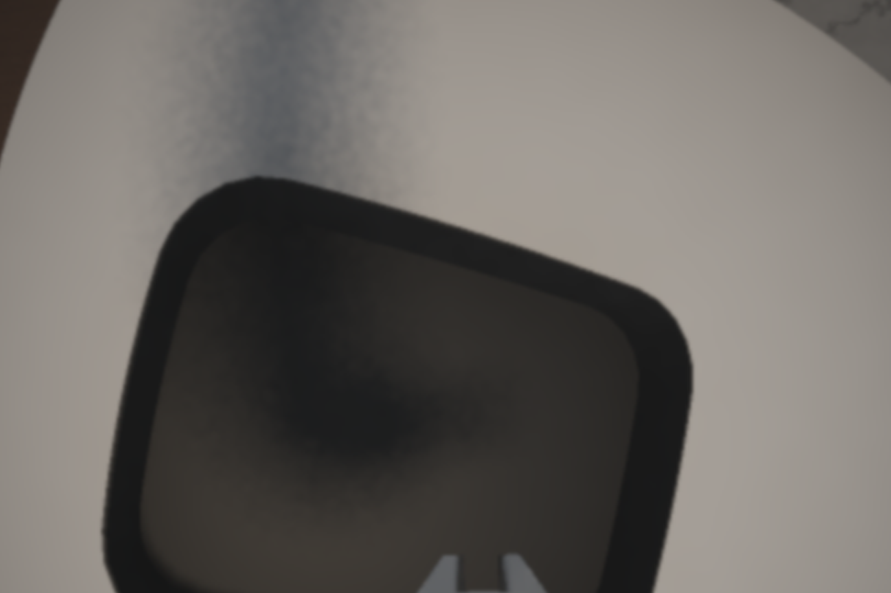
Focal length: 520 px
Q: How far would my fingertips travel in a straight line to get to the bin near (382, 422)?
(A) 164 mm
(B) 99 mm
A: A
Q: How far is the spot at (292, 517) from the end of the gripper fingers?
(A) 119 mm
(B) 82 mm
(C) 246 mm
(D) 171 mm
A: D
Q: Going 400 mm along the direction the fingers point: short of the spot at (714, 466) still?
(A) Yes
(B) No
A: B
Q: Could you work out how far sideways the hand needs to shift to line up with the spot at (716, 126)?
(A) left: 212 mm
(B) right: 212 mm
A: B
